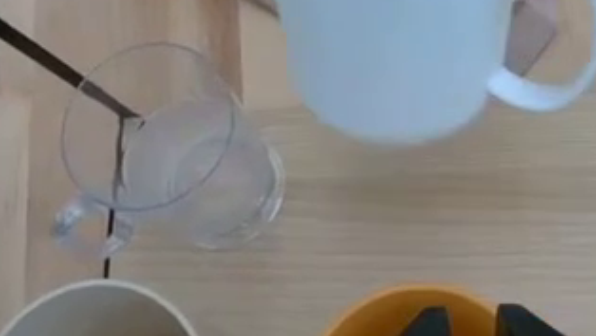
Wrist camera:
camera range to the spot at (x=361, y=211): 31.5 centimetres
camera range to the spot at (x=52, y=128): 43.0 centimetres
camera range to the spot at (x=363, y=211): 31.5 centimetres
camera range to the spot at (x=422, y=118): 21.3 centimetres
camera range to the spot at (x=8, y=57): 45.6 centimetres
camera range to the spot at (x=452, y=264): 29.4 centimetres
